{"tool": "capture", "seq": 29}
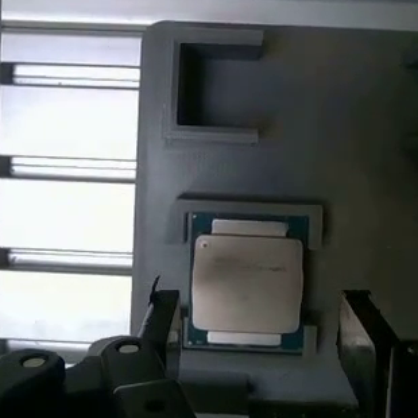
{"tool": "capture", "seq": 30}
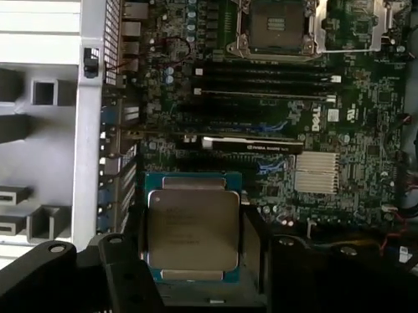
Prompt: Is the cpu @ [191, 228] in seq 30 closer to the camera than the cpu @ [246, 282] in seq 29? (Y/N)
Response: Y

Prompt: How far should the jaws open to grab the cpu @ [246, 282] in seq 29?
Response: 1.7 in

